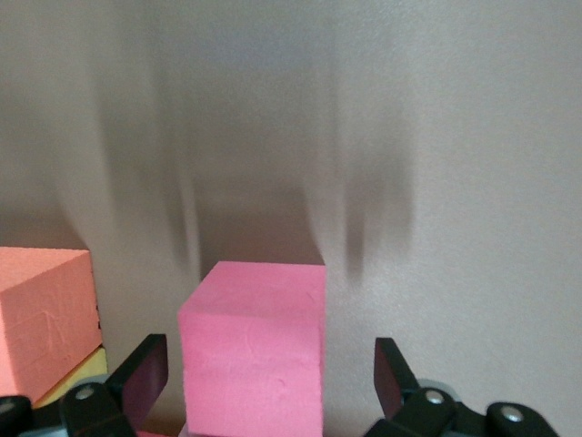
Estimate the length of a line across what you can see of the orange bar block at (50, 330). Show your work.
Physical size: about 7.3 cm
Endpoints: (50, 249), (50, 388)
Size in pixels = 388 - 249 = 139 px
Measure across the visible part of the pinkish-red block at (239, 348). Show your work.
Physical size: about 5.7 cm
Endpoints: (182, 348), (323, 350)
Size in pixels = sqrt((323 - 182)^2 + (350 - 348)^2) = 141 px
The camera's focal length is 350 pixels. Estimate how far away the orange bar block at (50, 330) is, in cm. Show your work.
Depth = focal length * physical size / size in pixels = 350 * 7.3 / 139 = 18.4 cm
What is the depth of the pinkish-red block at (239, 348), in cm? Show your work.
Depth = focal length * physical size / size in pixels = 350 * 5.7 / 141 = 14.1 cm
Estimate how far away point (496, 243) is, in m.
0.176
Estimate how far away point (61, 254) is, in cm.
19.7
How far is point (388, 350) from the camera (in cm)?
13.5
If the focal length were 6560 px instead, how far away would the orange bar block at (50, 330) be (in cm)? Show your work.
Depth = focal length * physical size / size in pixels = 6560 * 7.3 / 139 = 344.5 cm
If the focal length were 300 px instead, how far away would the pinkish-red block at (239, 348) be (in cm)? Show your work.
Depth = focal length * physical size / size in pixels = 300 * 5.7 / 141 = 12.1 cm
